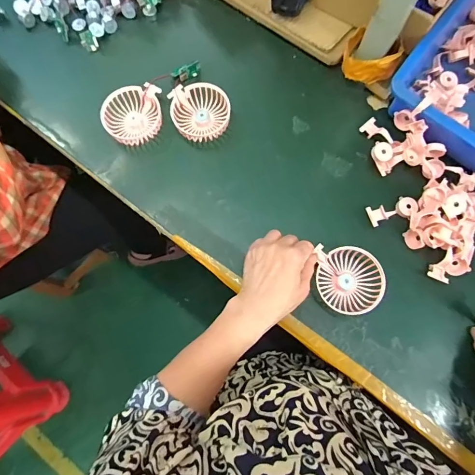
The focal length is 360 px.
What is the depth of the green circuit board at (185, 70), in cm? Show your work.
Opposite edges: (171, 76), (200, 66)
Actual size: about 5.0 cm
Size in the image = sqrt((200 - 171)^2 + (76 - 66)^2) = 31 px
Depth = focal length * actual size / size in the image = 360 * 5.0 / 31 = 58.1 cm
